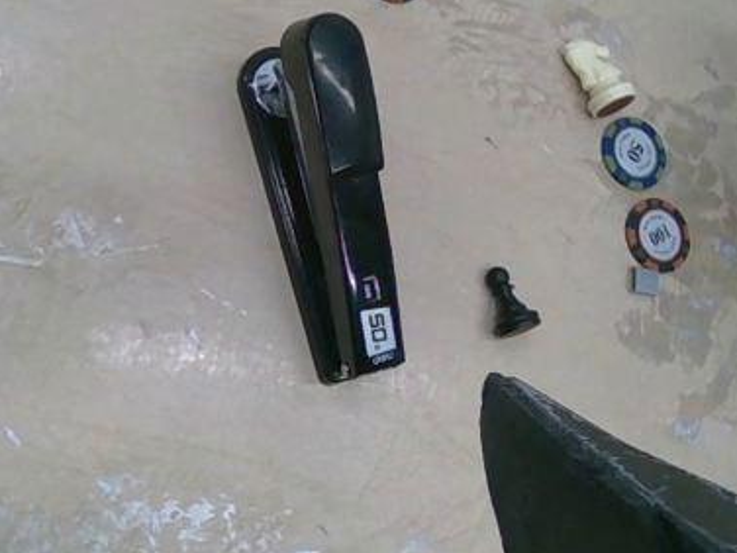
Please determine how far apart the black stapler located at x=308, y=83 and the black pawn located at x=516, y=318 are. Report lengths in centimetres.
15 centimetres
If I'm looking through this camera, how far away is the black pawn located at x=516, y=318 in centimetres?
39 centimetres
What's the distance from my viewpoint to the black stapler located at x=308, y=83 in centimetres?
32 centimetres
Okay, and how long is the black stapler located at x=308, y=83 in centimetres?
14 centimetres
